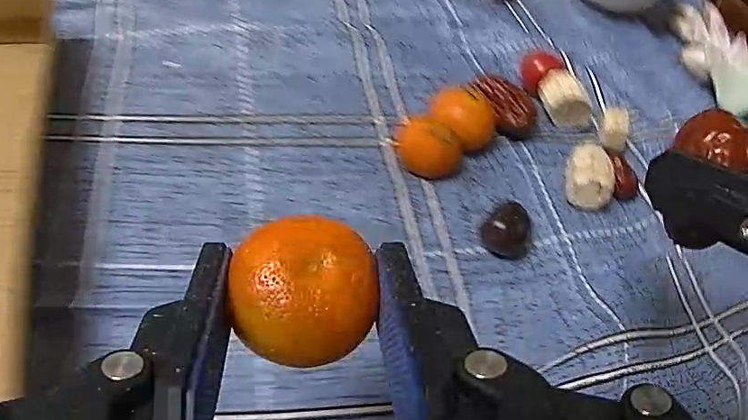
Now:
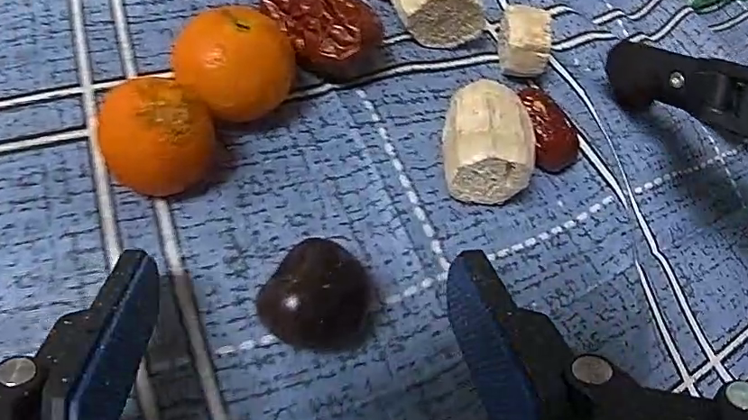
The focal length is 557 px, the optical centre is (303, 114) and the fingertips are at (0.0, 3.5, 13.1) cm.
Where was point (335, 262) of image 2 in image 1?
[520, 215]
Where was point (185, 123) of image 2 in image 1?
[452, 143]
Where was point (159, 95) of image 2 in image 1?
[438, 126]
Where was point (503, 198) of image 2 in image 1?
[596, 207]
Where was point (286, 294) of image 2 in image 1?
[498, 223]
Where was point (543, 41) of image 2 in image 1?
[624, 128]
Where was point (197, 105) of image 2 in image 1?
[454, 136]
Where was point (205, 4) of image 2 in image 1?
[438, 85]
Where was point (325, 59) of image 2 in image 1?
[508, 124]
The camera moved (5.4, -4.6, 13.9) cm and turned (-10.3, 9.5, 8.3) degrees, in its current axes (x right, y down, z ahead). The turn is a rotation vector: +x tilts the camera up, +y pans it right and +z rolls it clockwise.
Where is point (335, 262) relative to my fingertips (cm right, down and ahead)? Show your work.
Match in image 1: (520, 215)
Lens distortion: large, but it mostly cancels out here
Corrected for the turn = (520, 215) rotated by (10.3, -9.5, -8.3) degrees = (422, 88)
Parallax in y = 88 − 262 = -174 px
Pixels from centre = 88 − 114 = -26 px
Depth = (focal length × move down − pixels from centre × move ahead) / parallax = (557 × (-4.6) − (-26) × 13.9) / (-174) = (-2562.2 − (-361.4)) / (-174) = -2200.8 / (-174) = 12.6 cm
Right of the camera = (x − centre x) × depth / focal length = (335 − 303) × 12.6 / 557 = 0.7 cm
Down from the camera = (y − centre y) × depth / focal length = (262 − 114) × 12.6 / 557 = 3.3 cm
Offset = (right, down, depth) − fingertips = (0.7, 3.3, 12.6) − (0.0, 3.5, 13.1) = (0.7, -0.2, -0.5) cm
Would closing now pinch that exact spot? yes
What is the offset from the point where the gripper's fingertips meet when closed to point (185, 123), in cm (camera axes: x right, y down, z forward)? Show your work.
Match in image 1: (452, 143)
Lens distortion: small
Corrected for the turn = (452, 143) rotated by (10.3, -9.5, -8.3) degrees = (353, 28)
Parallax in x = 353 − 185 = 168 px
Pixels from centre = 353 − 303 = 50 px
Depth = (focal length × move right − pixels from centre × move ahead) / parallax = (557 × 5.4 − 50 × 13.9) / 168 = (3007.8 − 695) / 168 = 2312.8 / 168 = 13.8 cm
Right of the camera = (x − centre x) × depth / focal length = (185 − 303) × 13.8 / 557 = -2.9 cm
Down from the camera = (y − centre y) × depth / focal length = (123 − 114) × 13.8 / 557 = 0.2 cm
Offset = (right, down, depth) − fingertips = (-2.9, 0.2, 13.8) − (0.0, 3.5, 13.1) = (-2.9, -3.3, 0.7) cm
Would closing now pinch that exact spot? no
